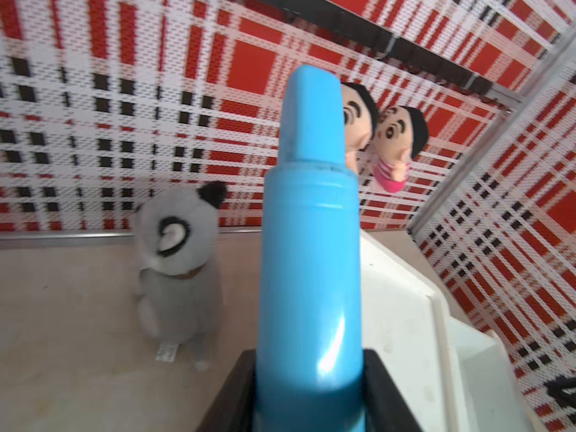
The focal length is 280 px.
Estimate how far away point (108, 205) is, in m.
0.540
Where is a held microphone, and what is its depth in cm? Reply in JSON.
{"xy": [309, 287], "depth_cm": 7.5}
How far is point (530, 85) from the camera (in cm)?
70.2
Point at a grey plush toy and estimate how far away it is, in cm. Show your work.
Pixel: (179, 270)
Opposite edges: (173, 360), (179, 187)
Size in the image = √((179 − 173)² + (360 − 187)²) = 173 px
Physical size ≈ 25.7 cm
Depth = focal length × physical size ÷ size in the image = 280 × 25.7 ÷ 173 = 41.6 cm
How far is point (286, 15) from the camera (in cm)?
41.5
